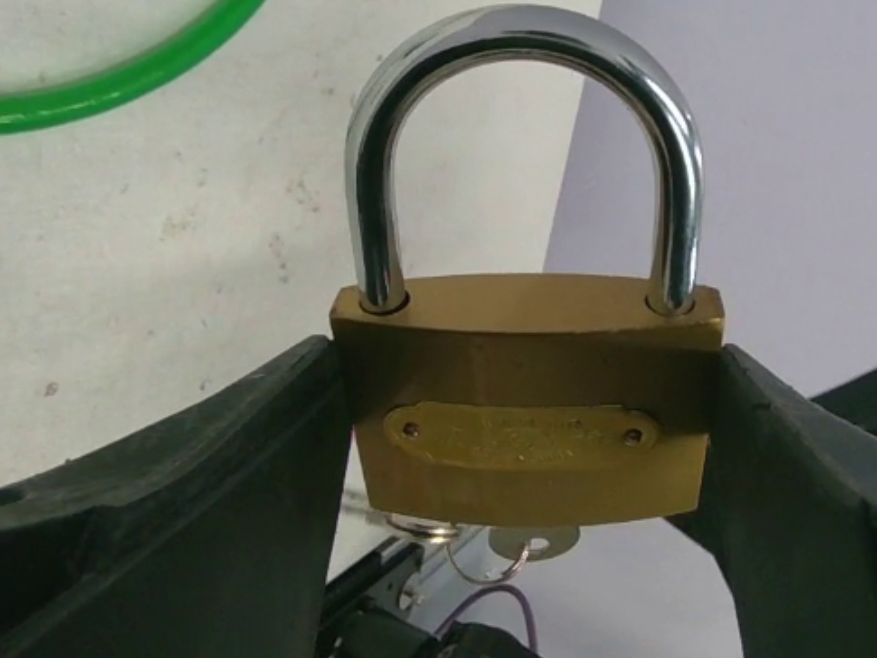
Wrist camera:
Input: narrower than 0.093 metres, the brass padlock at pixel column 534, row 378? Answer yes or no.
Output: yes
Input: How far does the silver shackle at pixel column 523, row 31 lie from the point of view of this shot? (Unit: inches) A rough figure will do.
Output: Depth: 4 inches.
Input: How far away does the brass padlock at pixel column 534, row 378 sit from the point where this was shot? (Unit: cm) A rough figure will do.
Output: I'd estimate 13 centimetres.
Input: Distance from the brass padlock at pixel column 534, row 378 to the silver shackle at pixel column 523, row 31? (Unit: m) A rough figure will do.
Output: Somewhere around 0.05 metres.
